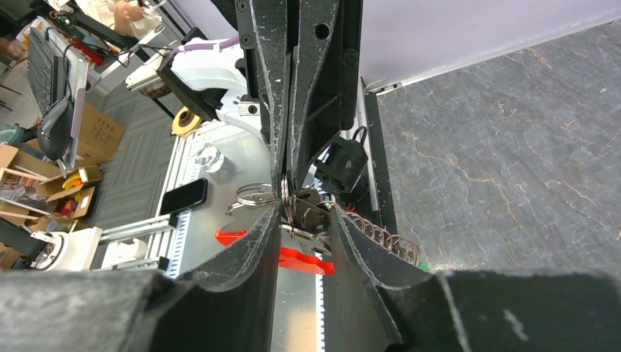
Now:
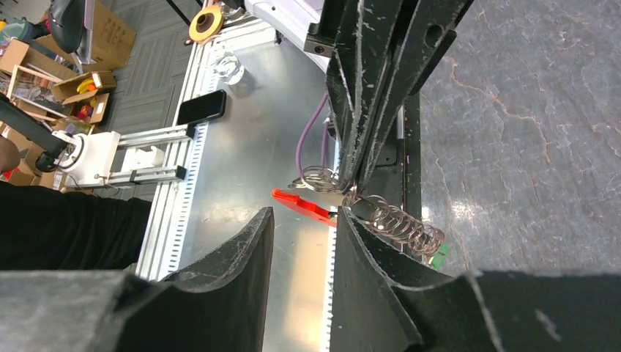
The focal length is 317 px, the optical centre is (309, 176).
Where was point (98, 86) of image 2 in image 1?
[84, 180]
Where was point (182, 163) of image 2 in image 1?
[165, 254]
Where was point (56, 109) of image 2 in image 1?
[39, 207]
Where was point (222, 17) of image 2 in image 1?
[202, 113]
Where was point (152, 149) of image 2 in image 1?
[134, 241]
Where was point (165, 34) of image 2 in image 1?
[151, 127]
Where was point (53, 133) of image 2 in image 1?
[32, 235]
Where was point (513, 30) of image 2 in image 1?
[460, 105]
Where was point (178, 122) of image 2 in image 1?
[161, 212]
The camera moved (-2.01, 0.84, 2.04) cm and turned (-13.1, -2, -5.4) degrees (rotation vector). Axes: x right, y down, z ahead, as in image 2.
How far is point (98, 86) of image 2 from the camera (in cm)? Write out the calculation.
In image 1: (84, 180)
Lens distortion: small
Without the rotation = (84, 180) rotated by (13.1, 2, 5.4) degrees = (98, 86)
Parallax in x = 98 - 98 = 0 px, too small to triangulate
Depth by eye ≈ 240.2 cm
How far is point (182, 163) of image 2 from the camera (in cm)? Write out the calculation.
In image 1: (165, 254)
Lens distortion: small
Without the rotation = (165, 254) rotated by (13.1, 2, 5.4) degrees = (178, 167)
Parallax in x = 178 - 182 = -4 px, too small to triangulate
Depth by eye ≈ 77.5 cm
